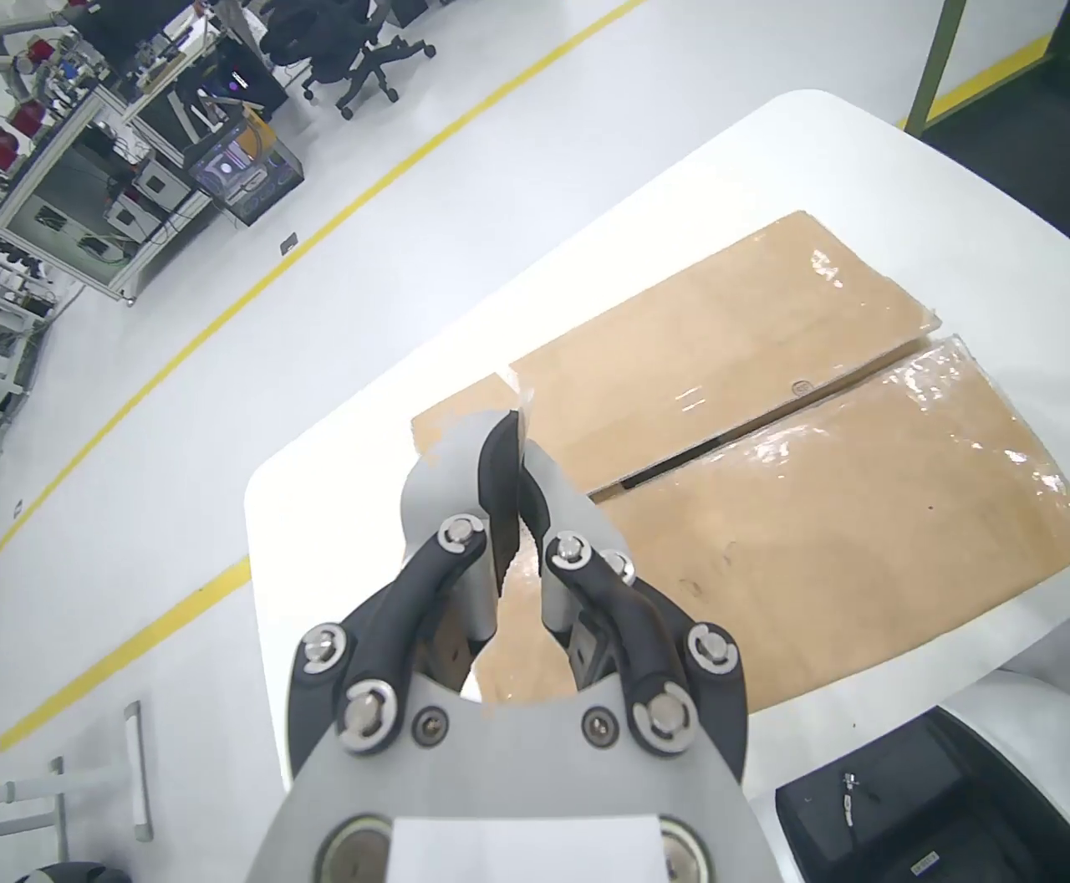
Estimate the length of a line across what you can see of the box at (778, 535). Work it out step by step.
Physical size ≈ 24.2 cm
Edge pixels: (647, 291), (853, 672)
Size in the image = √((853 − 647)² + (672 − 291)²) = 433 px
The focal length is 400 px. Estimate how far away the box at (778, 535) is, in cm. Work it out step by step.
Distance = focal length × physical size / size in the image = 400 × 24.2 / 433 = 22.4 cm
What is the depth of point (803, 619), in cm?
18.7
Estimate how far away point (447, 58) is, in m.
2.176
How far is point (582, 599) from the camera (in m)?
0.082
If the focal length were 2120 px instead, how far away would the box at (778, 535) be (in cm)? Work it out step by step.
Distance = focal length × physical size / size in the image = 2120 × 24.2 / 433 = 118.5 cm
